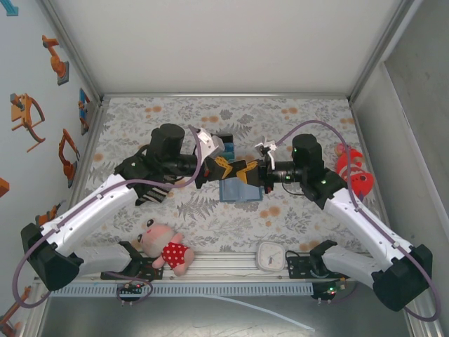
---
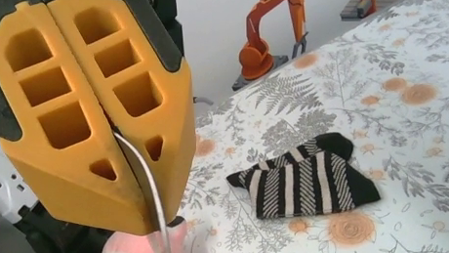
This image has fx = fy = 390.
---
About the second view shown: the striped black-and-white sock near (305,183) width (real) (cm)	12
